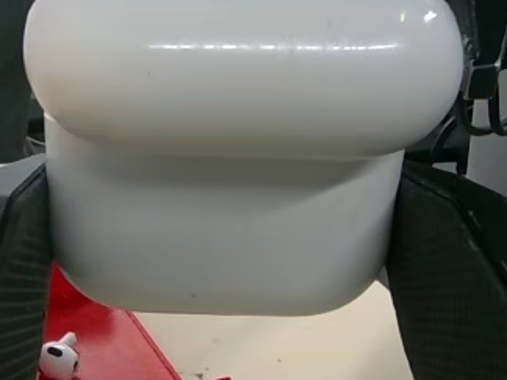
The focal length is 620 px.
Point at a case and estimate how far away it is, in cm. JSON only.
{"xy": [244, 150], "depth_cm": 7.7}
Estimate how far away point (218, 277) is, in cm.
8.8
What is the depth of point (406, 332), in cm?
8.5
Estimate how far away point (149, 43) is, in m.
0.07
